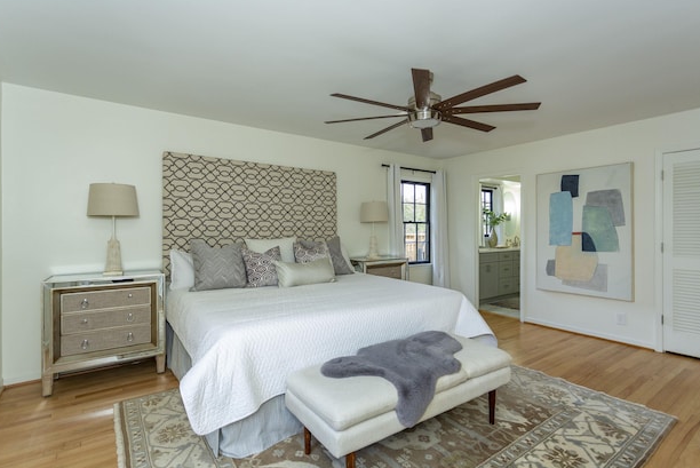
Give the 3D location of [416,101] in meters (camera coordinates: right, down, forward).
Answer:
(0.45, -0.90, 2.31)

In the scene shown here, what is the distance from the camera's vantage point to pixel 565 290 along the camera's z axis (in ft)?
13.9

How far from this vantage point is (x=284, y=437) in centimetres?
205

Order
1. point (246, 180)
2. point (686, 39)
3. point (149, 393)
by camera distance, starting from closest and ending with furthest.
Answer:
point (686, 39), point (149, 393), point (246, 180)

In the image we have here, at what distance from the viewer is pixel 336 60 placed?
7.74 ft

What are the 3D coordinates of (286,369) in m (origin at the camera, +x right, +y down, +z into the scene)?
(-0.37, 0.78, 1.96)

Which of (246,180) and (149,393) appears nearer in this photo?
(149,393)

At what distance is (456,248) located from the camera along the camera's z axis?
5.59m

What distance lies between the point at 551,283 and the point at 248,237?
3807 mm

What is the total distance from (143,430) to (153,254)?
1.73 m

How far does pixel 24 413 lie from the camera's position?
2341 millimetres

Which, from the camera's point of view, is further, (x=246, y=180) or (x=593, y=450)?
(x=246, y=180)

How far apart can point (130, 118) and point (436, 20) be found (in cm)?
288

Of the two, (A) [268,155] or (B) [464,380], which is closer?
(B) [464,380]

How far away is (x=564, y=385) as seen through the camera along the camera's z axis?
2.74 metres

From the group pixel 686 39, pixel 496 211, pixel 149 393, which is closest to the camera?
pixel 686 39

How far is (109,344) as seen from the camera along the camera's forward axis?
2.76 m

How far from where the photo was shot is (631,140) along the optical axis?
371 centimetres

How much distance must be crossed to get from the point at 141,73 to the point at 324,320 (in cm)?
230

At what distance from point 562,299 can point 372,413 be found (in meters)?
3.77

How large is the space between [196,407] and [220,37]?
2112 mm

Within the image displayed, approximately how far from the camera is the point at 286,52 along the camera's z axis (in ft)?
7.43

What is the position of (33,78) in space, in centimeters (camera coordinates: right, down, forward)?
(-246, -121, 268)
